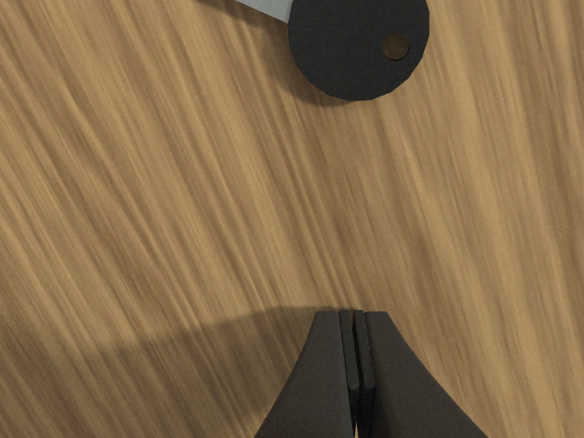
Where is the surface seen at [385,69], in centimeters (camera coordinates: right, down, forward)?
(1.4, -2.2, 8.0)

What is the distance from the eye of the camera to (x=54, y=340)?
11.5cm

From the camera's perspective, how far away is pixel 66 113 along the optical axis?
95mm

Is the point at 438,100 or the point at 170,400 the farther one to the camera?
the point at 170,400

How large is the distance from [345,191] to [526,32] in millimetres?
36

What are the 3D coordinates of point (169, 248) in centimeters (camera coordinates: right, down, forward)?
(-2.3, 0.6, 10.2)

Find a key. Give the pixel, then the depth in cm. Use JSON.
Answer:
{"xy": [351, 42], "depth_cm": 8.0}

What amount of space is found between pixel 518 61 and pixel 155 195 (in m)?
0.06

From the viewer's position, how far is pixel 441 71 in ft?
0.27

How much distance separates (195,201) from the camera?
97 mm

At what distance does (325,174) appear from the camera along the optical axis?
9.1 centimetres

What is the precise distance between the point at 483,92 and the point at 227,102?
4.0cm

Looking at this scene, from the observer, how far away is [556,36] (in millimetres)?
78

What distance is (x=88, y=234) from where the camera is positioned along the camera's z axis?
0.10m

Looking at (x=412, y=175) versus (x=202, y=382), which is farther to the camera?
(x=202, y=382)

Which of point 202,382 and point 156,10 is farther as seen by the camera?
point 202,382

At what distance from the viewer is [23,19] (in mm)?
89
